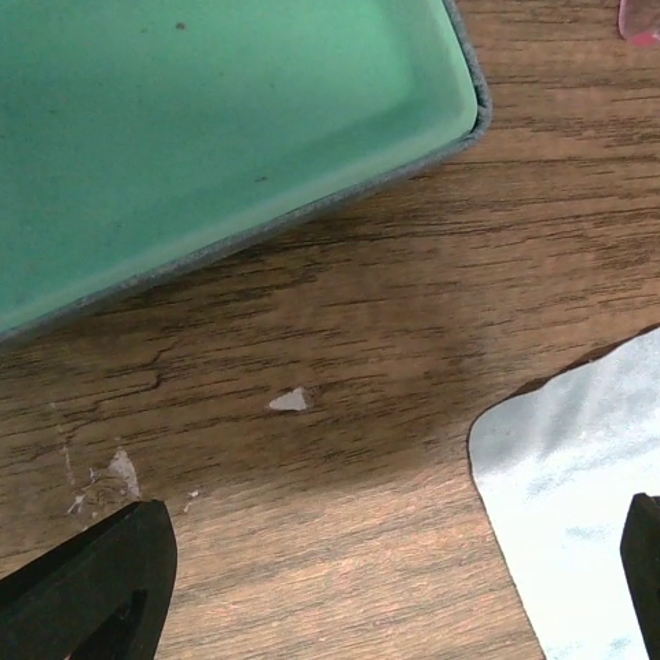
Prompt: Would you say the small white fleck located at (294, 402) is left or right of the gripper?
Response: Left.

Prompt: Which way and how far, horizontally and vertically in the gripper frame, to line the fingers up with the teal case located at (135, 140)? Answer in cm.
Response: Go 5.2 cm left and 6.2 cm up.

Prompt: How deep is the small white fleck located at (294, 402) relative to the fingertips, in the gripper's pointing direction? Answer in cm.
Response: It's 2.9 cm.

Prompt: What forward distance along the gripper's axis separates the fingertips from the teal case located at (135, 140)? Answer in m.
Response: 0.040 m ahead.

